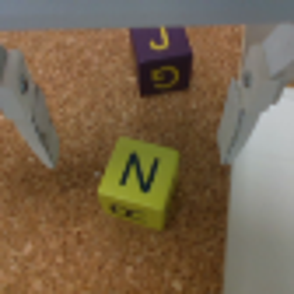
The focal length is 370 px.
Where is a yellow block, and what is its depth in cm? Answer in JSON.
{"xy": [138, 183], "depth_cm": 18.4}
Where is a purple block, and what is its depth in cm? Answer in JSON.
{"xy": [162, 68], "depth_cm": 23.3}
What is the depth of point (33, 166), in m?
0.23
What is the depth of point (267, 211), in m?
0.21
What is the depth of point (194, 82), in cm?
26.0
